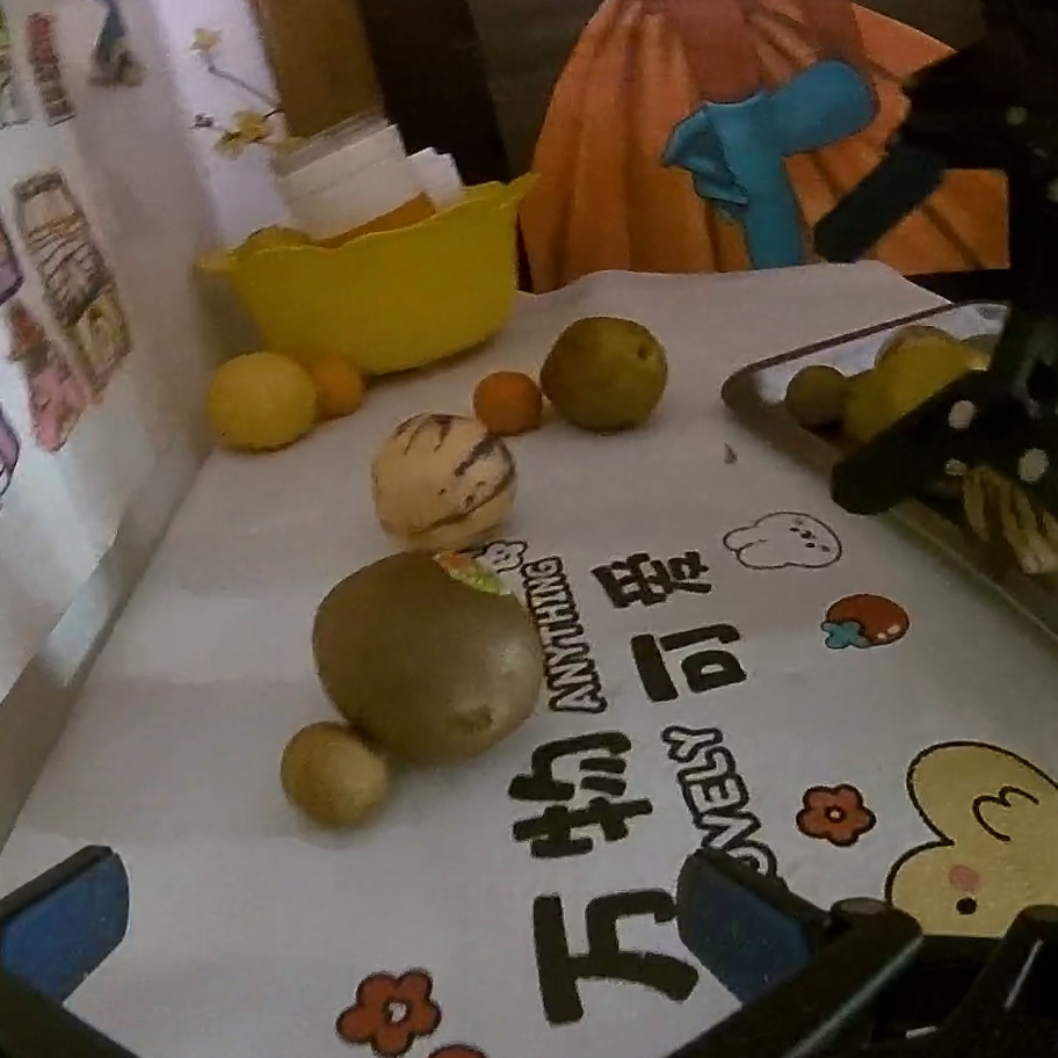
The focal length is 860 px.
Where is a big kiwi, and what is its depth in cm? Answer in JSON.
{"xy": [427, 659], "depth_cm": 20.1}
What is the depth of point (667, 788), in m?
0.201
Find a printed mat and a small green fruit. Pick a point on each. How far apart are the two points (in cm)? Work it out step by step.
Printed mat: at (719, 654), depth ≈ 23.7 cm
Small green fruit: at (334, 775), depth ≈ 20.2 cm
Offset in the image plane ≈ 11.1 cm
Depth offset = 23.7 - 20.2 = 3.5 cm
Straight-line distance = √(offset in the image plane² + depth offset²) = √(11.1² + 3.5²) = 11.6 cm
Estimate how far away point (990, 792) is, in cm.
16.8
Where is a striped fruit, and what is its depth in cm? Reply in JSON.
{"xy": [1027, 527], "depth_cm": 20.5}
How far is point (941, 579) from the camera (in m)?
0.237
